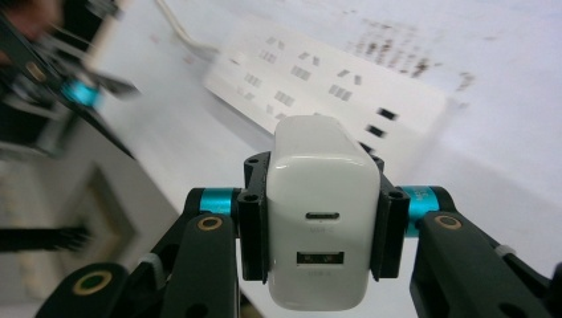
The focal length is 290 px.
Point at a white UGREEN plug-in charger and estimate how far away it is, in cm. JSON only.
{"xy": [322, 171], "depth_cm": 7.6}
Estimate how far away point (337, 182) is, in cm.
7.7
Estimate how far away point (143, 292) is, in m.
0.062
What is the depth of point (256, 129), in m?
0.284
